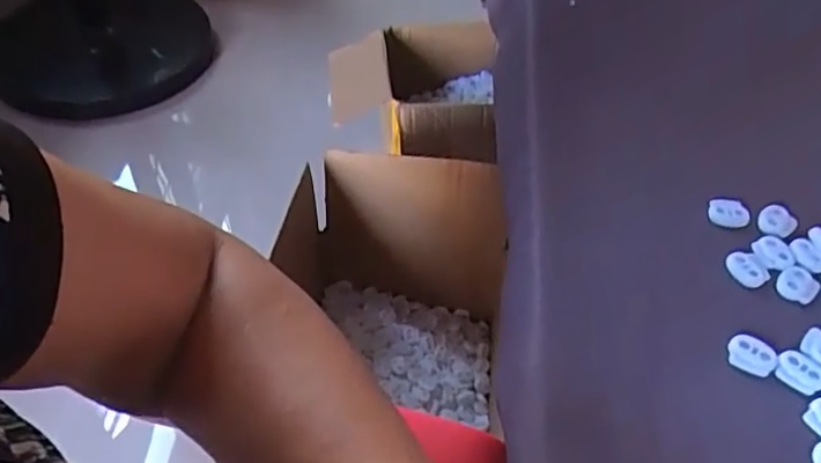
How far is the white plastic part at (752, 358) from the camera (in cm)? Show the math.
Endpoints: (727, 344), (776, 366)
Real size ≈ 2.6 cm
Apparent size = √((776 − 727)² + (366 − 344)²) = 54 px
Focal length ≈ 700 px
Depth = focal length × real size / apparent size = 700 × 2.6 / 54 = 33.7 cm
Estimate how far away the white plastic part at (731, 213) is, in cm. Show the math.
Endpoints: (707, 213), (749, 213)
Real size ≈ 2.5 cm
Apparent size = 749 − 707 = 42 px
Depth = focal length × real size / apparent size = 700 × 2.5 / 42 = 41.7 cm
